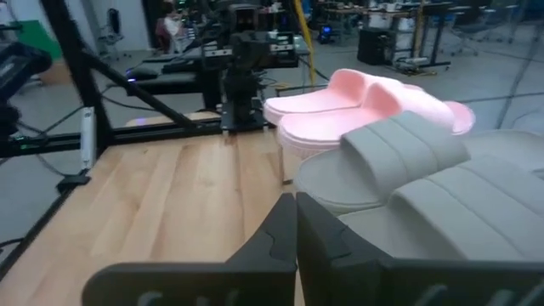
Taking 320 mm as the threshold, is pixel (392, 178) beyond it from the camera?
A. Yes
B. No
B
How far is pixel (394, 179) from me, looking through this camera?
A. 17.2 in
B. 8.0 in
B
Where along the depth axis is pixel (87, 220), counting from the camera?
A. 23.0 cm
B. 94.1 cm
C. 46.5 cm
C
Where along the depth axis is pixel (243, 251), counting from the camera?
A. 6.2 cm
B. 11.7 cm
A
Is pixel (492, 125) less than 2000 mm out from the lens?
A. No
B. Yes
A
